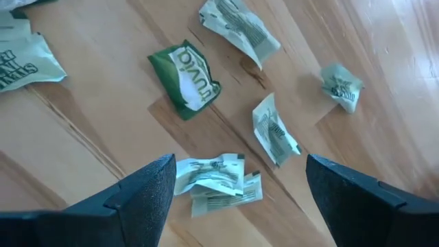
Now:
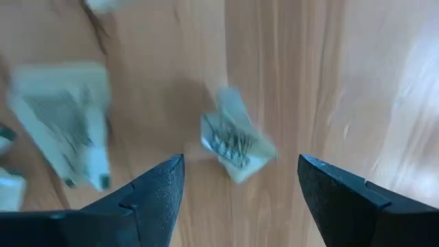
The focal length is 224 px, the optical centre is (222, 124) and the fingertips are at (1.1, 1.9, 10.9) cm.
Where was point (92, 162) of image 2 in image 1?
[290, 141]
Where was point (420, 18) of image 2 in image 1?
out of view
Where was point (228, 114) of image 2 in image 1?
[336, 76]
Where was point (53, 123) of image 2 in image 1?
[264, 133]
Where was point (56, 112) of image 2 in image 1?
[263, 126]
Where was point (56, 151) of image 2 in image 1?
[268, 148]
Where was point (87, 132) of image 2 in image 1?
[279, 129]
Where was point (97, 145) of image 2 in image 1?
[286, 132]
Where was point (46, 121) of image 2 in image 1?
[262, 133]
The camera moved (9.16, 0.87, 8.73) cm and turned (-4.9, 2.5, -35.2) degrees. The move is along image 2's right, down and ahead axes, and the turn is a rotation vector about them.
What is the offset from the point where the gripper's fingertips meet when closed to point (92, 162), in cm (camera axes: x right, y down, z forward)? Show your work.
Match in image 1: (290, 141)
Lens distortion: small
Corrected for the turn = (290, 141) rotated by (4.9, -2.5, 35.2) degrees = (263, 155)
Parallax in x = 263 − 92 = 171 px
Pixels from centre = 263 − 222 = 41 px
Depth = (focal length × move right − pixels from centre × move ahead) ÷ parallax = (224 × 9.16 − 41 × 8.73) ÷ 171 = (2051.84 − 357.93) ÷ 171 = 1693.91 ÷ 171 = 9.9 cm
Right of the camera = (x − centre x) × depth ÷ focal length = (92 − 222) × 9.9 ÷ 224 = -5.7 cm
Down from the camera = (y − centre y) × depth ÷ focal length = (162 − 124) × 9.9 ÷ 224 = 1.7 cm
Offset = (right, down, depth) − fingertips = (-5.7, 1.7, 9.9) − (1.1, 1.9, 10.9) = (-6.8, -0.2, -1.0) cm
Is that point where the fingertips would close? no
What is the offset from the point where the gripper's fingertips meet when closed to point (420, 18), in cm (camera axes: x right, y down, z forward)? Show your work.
Match in image 1: out of view, so can't triangulate
Depth ≈ 10.1 cm
Right of the camera = (x − centre x) × depth ÷ focal length = (420 − 222) × 10.1 ÷ 224 = 8.9 cm
Down from the camera = (y − centre y) × depth ÷ focal length = (18 − 124) × 10.1 ÷ 224 = -4.8 cm
Offset = (right, down, depth) − fingertips = (8.9, -4.8, 10.1) − (1.1, 1.9, 10.9) = (7.8, -6.7, -0.8) cm
Is that point where the fingertips would close? no
